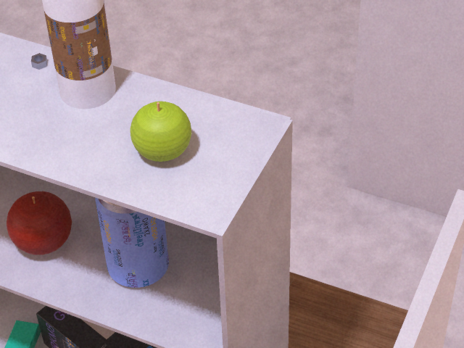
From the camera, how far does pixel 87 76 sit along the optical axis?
3.636 ft

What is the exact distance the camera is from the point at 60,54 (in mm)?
1092

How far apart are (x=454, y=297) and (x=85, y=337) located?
55.67 inches

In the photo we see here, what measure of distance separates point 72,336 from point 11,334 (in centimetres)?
11.6

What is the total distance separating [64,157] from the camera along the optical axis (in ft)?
3.58

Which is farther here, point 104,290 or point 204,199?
point 104,290

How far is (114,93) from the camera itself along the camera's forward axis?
1155 millimetres

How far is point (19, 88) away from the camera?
1.17 meters

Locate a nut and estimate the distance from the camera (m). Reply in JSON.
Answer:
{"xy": [39, 61], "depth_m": 1.195}

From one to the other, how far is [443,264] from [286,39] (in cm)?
212.2

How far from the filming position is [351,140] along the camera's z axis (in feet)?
9.01

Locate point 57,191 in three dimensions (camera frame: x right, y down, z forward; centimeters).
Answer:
(-22.1, 2.2, 137.1)

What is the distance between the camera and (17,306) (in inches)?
60.30

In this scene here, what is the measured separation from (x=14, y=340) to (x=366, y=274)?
1356mm

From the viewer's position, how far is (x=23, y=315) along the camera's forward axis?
1.52 meters

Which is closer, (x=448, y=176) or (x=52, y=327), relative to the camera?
(x=52, y=327)

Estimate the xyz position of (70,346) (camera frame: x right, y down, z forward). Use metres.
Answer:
(-0.211, 0.226, 1.415)

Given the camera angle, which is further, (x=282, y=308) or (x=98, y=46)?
(x=282, y=308)
